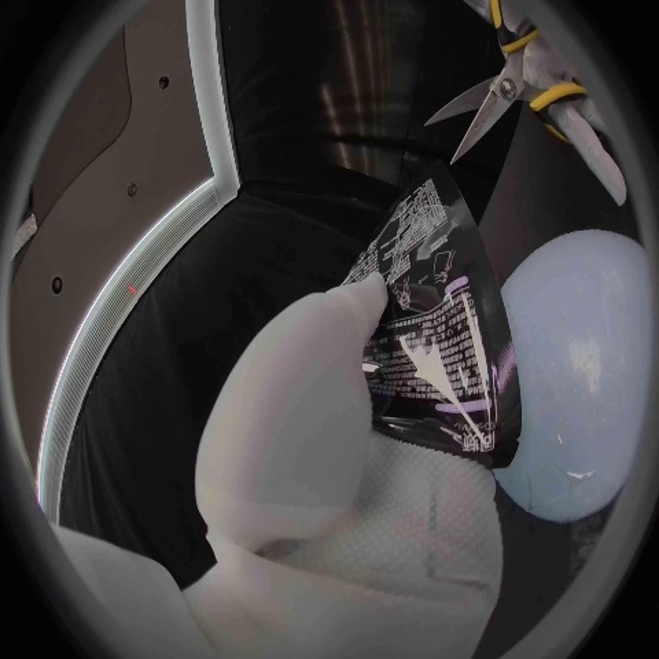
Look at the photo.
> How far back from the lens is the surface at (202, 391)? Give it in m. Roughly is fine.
0.62 meters
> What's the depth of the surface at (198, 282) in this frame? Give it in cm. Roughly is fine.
88 centimeters
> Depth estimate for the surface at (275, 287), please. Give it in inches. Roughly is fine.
34 inches
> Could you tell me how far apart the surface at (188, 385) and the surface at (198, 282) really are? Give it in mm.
496 millimeters
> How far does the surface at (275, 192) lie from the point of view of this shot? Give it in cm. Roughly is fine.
127 centimeters
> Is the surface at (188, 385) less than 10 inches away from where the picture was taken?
no
